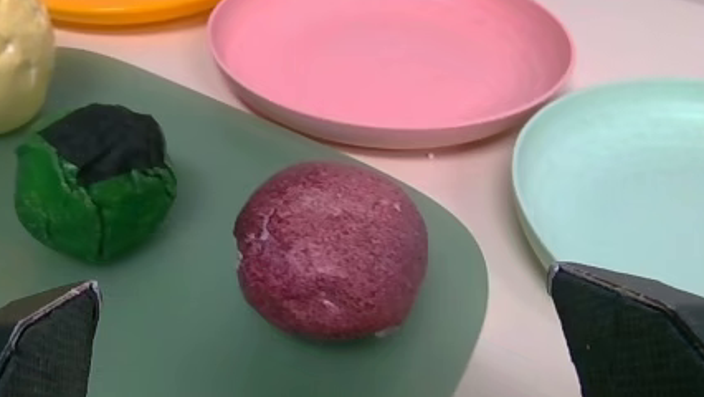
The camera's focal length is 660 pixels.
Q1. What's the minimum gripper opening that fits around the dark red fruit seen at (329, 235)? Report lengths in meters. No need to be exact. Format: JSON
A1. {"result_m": 0.06}

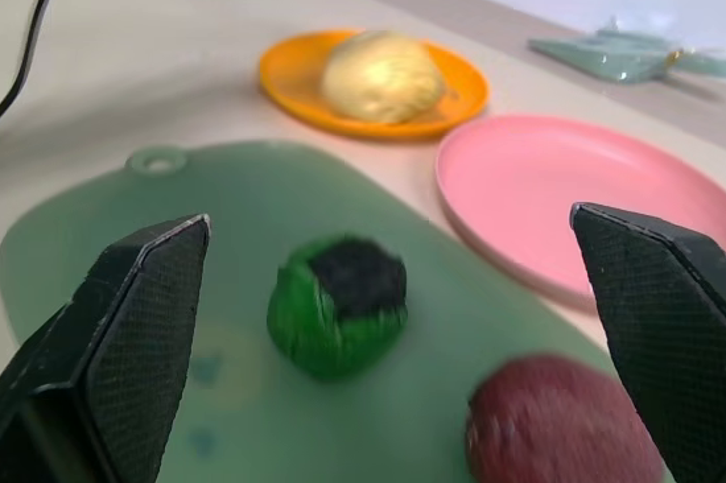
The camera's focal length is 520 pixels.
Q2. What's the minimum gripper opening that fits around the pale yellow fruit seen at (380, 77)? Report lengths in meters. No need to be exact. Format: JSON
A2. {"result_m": 0.07}

